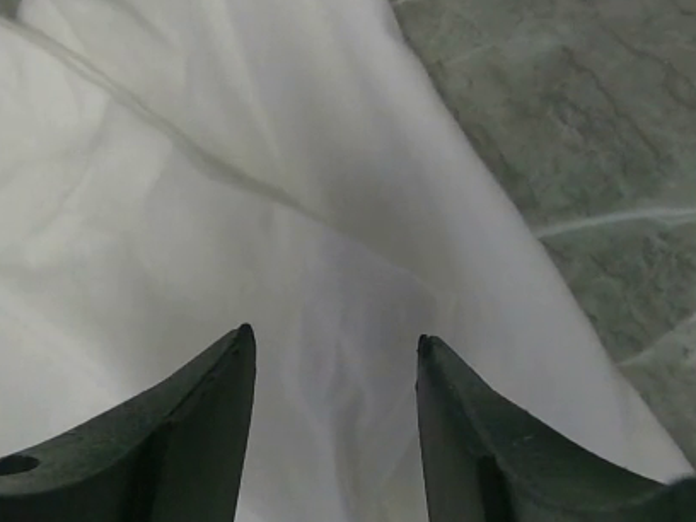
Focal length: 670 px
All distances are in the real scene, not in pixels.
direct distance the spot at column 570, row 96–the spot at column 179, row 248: 5.0 in
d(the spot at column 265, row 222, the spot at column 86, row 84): 3.3 in
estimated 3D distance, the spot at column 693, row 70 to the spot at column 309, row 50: 4.2 in
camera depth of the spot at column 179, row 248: 8.5 in
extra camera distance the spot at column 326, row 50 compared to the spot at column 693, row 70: 1.3 in
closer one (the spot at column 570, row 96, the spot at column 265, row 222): the spot at column 570, row 96
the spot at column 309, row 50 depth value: 8.0 in
